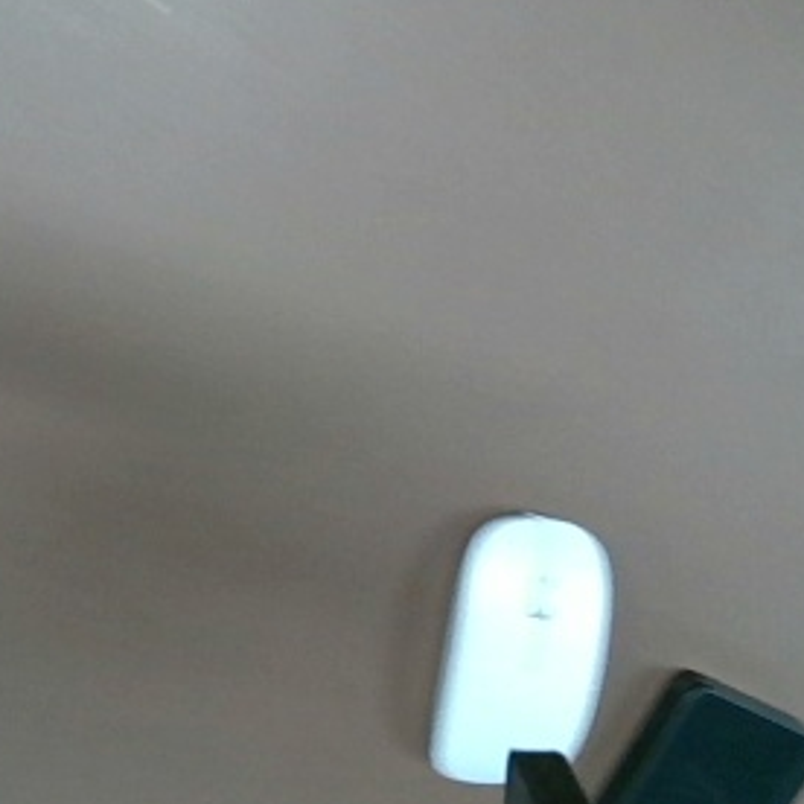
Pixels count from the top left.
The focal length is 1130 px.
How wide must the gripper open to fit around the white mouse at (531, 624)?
~0.063 metres
